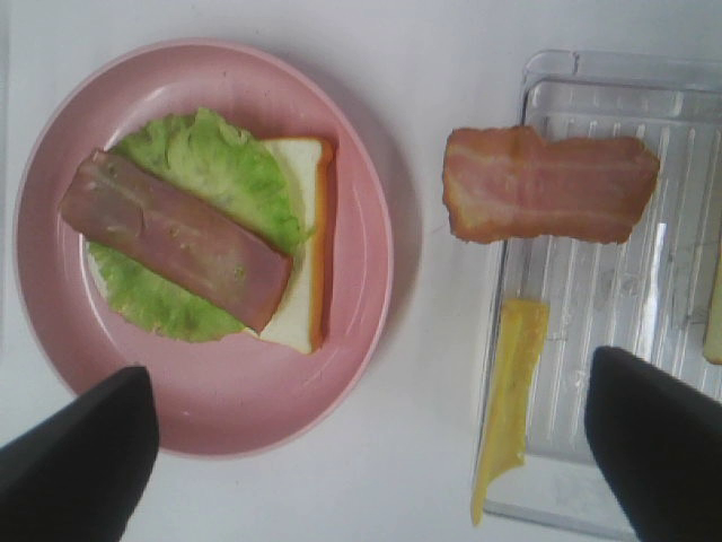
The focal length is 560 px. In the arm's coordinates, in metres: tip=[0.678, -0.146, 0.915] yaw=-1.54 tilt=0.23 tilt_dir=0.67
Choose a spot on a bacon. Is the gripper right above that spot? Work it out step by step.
Bacon: pixel (514, 183)
Where the gripper would land: (401, 249)
Error right in the image ≈ 0.047 m
Error up in the image ≈ 0.039 m
Image right, in the arm's axes = (cos(yaw), sin(yaw)) = (cos(-1.54), sin(-1.54)) = (0.031, -1.000)
Image up, in the arm's axes = (-sin(yaw), cos(yaw)) = (1.000, 0.031)
Move = error right × image right + error up × image up = 0.047 × (0.031, -1.000) + 0.039 × (1.000, 0.031) = (0.040, -0.046) m
Goal = tip + move = (0.678, -0.146) + (0.040, -0.046) = (0.718, -0.192) m
Distance to move = √(0.040² + (-0.046)²) = 0.061 m
Lined up (within 0.02 m)? 0.061 ≥ 0.02, so no
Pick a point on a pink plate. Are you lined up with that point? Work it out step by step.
Pink plate: pixel (239, 394)
Where the gripper would land: (401, 249)
Error right in the image ≈ -0.089 m
Error up in the image ≈ -0.083 m
Image right, in the arm's axes = (cos(yaw), sin(yaw)) = (cos(-1.54), sin(-1.54)) = (0.031, -1.000)
Image up, in the arm's axes = (-sin(yaw), cos(yaw)) = (1.000, 0.031)
Move = error right × image right + error up × image up = -0.089 × (0.031, -1.000) + (-0.083) × (1.000, 0.031) = (-0.086, 0.086) m
Goal = tip + move = (0.678, -0.146) + (-0.086, 0.086) = (0.592, -0.060) m
Distance to move = √((-0.086)² + 0.086²) = 0.122 m
Lined up (within 0.02 m)? 0.122 ≥ 0.02, so no
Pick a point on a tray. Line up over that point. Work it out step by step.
Tray: pixel (635, 296)
Where the gripper would land: (401, 249)
Error right in the image ≈ 0.118 m
Error up in the image ≈ -0.021 m
Image right, in the arm's axes = (cos(yaw), sin(yaw)) = (cos(-1.54), sin(-1.54)) = (0.031, -1.000)
Image up, in the arm's axes = (-sin(yaw), cos(yaw)) = (1.000, 0.031)
Move = error right × image right + error up × image up = 0.118 × (0.031, -1.000) + (-0.021) × (1.000, 0.031) = (-0.017, -0.119) m
Goal = tip + move = (0.678, -0.146) + (-0.017, -0.119) = (0.661, -0.265) m
Distance to move = √((-0.017)² + (-0.119)²) = 0.120 m
Already lined up (within 0.02 m)? 0.120 ≥ 0.02, so no
